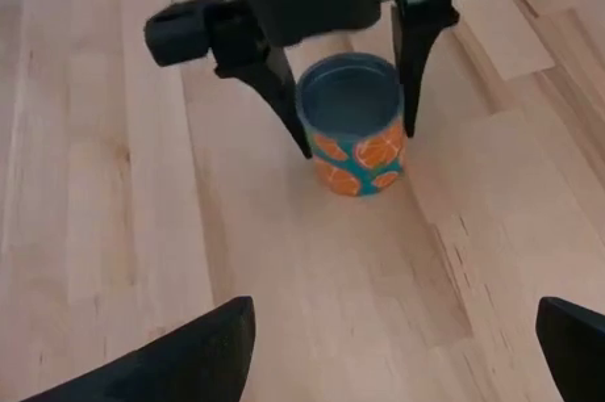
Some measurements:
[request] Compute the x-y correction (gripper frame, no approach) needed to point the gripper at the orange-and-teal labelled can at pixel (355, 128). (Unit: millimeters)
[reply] left by 16, up by 30
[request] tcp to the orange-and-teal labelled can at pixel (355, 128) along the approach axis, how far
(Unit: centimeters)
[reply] 15.0
